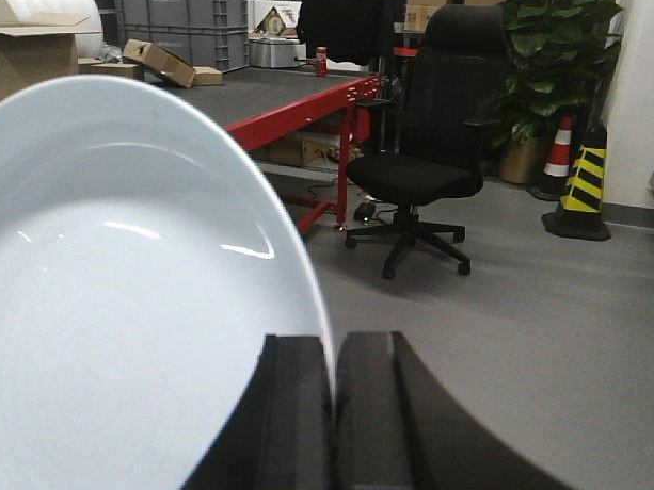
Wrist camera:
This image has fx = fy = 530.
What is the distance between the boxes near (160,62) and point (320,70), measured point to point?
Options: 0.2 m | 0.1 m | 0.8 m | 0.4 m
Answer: 0.8 m
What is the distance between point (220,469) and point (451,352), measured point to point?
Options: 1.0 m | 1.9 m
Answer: 1.9 m
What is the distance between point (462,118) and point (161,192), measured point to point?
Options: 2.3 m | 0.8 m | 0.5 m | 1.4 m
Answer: 2.3 m
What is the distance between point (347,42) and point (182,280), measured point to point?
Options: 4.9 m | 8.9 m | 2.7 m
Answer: 2.7 m
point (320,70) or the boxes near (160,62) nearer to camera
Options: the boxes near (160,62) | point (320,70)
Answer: the boxes near (160,62)
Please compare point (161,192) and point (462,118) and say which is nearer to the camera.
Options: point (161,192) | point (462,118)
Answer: point (161,192)
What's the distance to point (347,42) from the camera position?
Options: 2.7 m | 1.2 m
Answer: 2.7 m
